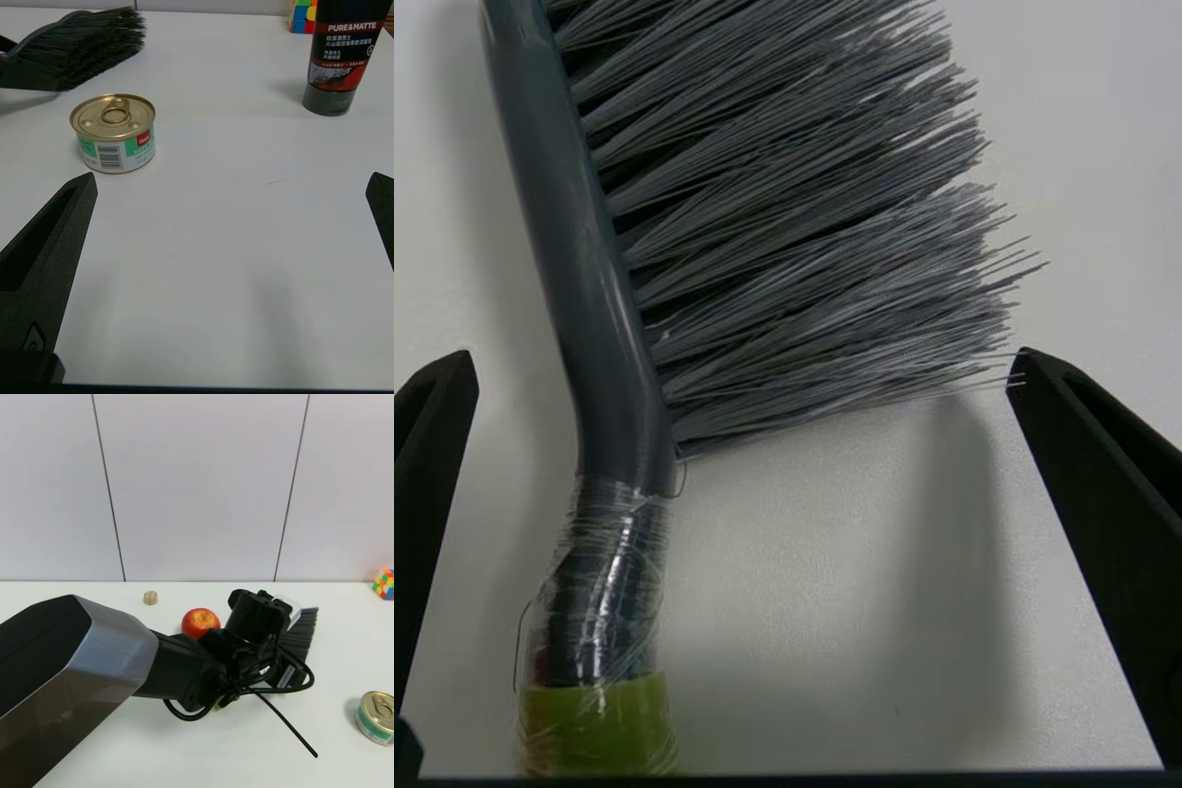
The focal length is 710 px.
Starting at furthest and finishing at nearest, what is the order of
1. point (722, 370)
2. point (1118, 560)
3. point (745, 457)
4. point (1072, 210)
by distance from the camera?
point (1072, 210)
point (745, 457)
point (722, 370)
point (1118, 560)

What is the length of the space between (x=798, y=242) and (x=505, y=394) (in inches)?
2.79

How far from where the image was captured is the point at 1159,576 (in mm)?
89

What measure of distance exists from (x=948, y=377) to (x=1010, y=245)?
3.8 centimetres

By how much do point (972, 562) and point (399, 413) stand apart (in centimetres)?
10.4

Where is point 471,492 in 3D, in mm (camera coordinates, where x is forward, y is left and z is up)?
(137, 65, -20)

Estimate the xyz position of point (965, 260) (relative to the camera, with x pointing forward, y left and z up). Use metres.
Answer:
(0.125, -0.030, 0.023)

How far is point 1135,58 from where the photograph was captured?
0.587 feet

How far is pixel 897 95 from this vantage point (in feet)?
0.396

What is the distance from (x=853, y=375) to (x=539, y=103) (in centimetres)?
7.0

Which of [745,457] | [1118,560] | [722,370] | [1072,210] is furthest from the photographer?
[1072,210]

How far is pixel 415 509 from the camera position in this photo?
8.7cm

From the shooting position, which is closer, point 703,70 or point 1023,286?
point 703,70

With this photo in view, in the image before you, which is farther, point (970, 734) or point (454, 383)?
point (970, 734)

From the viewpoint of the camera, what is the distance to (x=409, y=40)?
173 mm

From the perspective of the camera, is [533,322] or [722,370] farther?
[533,322]

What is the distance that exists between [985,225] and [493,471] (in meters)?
0.118

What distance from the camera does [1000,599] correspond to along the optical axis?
13.7 centimetres

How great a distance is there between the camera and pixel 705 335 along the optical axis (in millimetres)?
118

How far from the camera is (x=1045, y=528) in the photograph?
0.141 metres

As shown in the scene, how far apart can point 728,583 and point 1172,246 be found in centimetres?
11.9

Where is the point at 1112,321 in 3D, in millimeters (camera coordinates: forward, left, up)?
(156, -67, 15)

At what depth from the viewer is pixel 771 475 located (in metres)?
0.142
